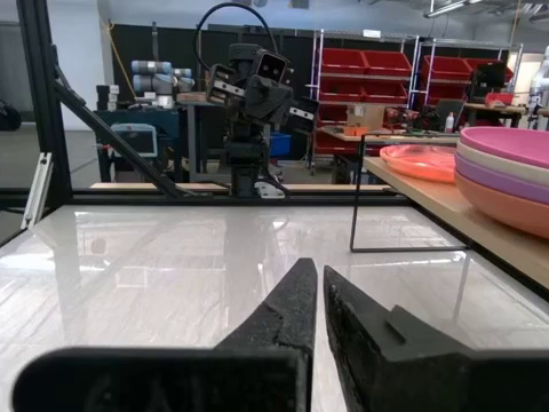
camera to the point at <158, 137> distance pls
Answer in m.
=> about 2.585 m
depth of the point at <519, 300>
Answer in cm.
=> about 44.8 cm
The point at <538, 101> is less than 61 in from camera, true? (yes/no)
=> no
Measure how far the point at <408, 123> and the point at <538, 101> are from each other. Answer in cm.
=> about 101.6 cm
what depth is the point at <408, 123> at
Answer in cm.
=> about 333.1 cm
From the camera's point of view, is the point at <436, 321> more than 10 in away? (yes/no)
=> yes
